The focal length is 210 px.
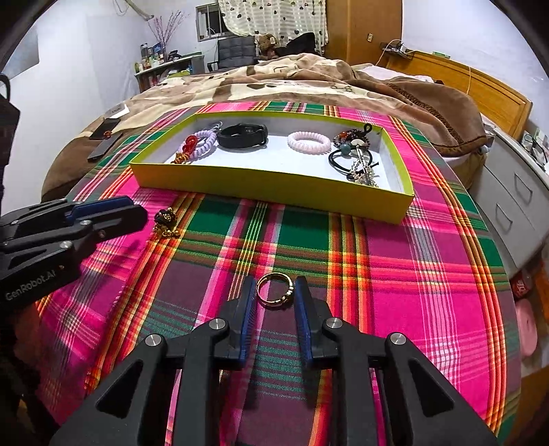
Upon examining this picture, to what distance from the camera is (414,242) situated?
0.488 feet

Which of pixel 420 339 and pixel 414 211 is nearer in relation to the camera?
pixel 420 339

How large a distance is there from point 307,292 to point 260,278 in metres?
0.040

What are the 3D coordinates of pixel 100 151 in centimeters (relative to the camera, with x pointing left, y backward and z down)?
(53.1, -45.5, -24.2)

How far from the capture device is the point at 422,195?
0.618 feet

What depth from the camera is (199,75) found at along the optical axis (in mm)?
1315

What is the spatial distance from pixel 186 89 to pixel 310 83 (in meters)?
0.607

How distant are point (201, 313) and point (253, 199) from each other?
106mm

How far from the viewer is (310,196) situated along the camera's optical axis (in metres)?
0.165

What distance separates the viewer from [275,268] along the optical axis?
0.459 ft

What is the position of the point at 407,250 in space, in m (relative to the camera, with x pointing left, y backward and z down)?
(-0.109, -0.145, 0.016)

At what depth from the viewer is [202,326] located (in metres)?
0.076

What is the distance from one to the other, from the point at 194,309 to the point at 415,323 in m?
0.145

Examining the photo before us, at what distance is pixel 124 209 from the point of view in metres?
0.115

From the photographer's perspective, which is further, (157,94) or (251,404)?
(157,94)

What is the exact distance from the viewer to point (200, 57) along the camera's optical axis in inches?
66.80

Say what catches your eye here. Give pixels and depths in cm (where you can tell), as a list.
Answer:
- yellow tray (268,192): 17.4 cm
- gold ring (287,296)
- trinket (166,221): 15.9 cm

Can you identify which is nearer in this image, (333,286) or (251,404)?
(251,404)
